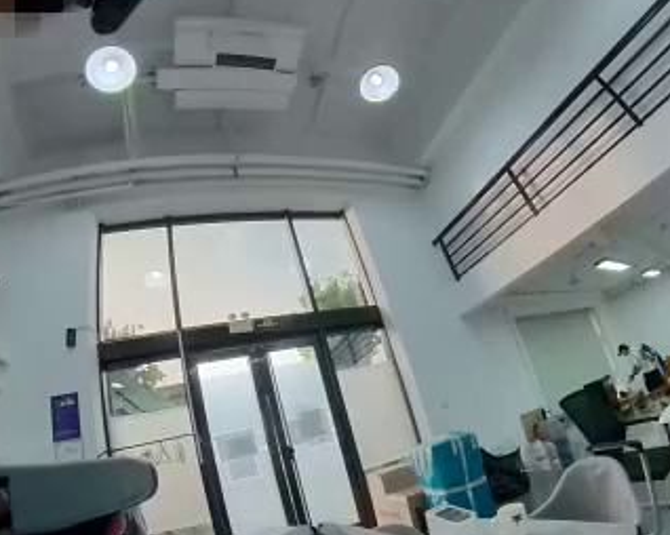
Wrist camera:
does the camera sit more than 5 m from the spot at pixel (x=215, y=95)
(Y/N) N
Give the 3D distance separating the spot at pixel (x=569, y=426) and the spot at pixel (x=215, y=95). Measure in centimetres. Looks like 591.1 cm.
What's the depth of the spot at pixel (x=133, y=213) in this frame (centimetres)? 385.6 cm from the camera.
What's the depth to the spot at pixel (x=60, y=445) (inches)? It's about 79.0 in away.
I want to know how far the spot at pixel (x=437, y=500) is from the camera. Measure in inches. Somewhere near 81.7 in.
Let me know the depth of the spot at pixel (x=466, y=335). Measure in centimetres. I'd say 414.4 cm.
